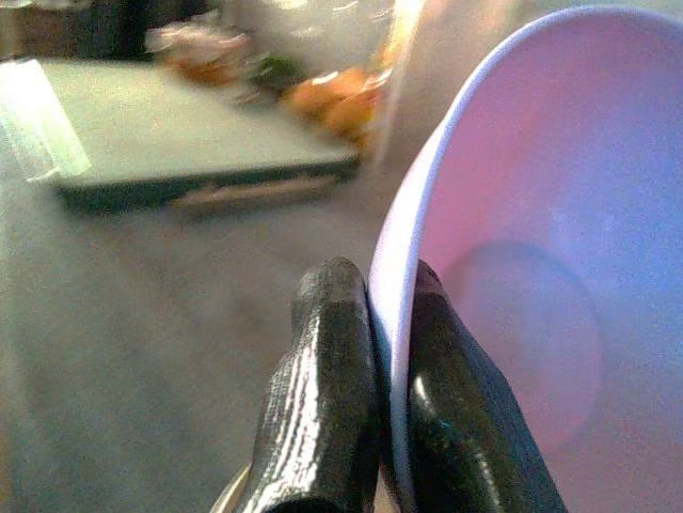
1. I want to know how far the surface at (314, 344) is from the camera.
6.2 centimeters
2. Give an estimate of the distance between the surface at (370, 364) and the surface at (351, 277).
1.9 centimeters
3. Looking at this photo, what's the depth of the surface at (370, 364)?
6.3 centimeters
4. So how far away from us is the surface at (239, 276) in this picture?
25.5 centimeters
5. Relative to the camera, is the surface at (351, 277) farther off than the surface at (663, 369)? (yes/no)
no
